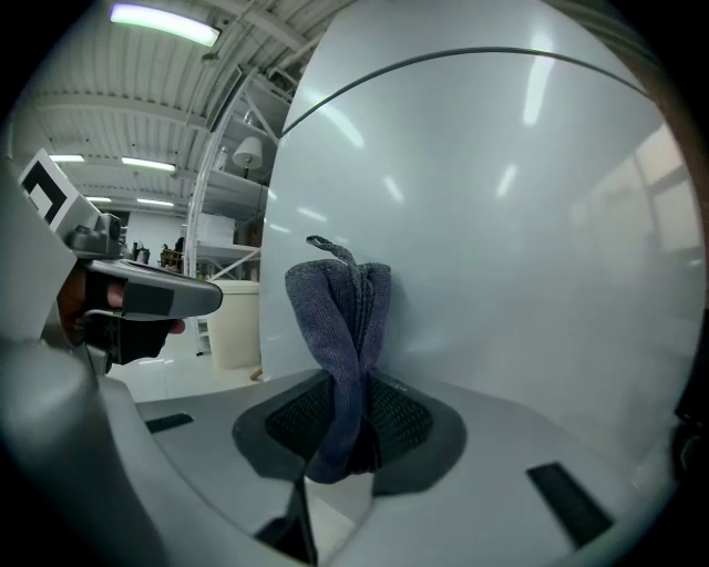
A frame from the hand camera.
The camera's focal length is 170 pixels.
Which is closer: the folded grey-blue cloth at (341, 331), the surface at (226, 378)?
The folded grey-blue cloth at (341, 331)

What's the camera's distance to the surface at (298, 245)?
0.166 m

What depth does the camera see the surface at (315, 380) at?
0.087 m

